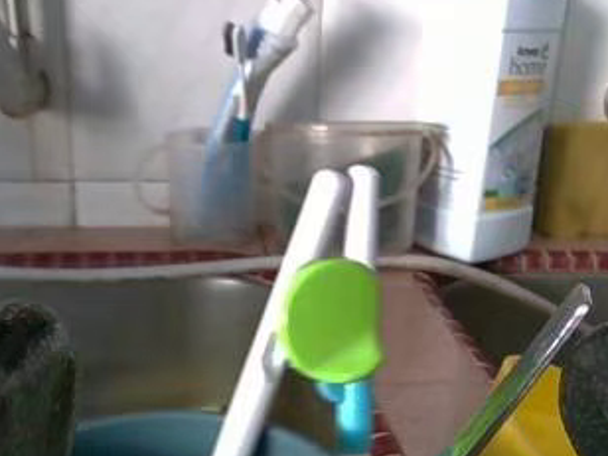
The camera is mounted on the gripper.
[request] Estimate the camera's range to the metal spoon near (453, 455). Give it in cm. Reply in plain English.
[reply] The depth is 14.1 centimeters.
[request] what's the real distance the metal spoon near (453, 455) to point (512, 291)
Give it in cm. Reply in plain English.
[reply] About 44.3 centimeters.
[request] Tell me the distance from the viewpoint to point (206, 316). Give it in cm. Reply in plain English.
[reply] Roughly 55.3 centimeters from the viewpoint.
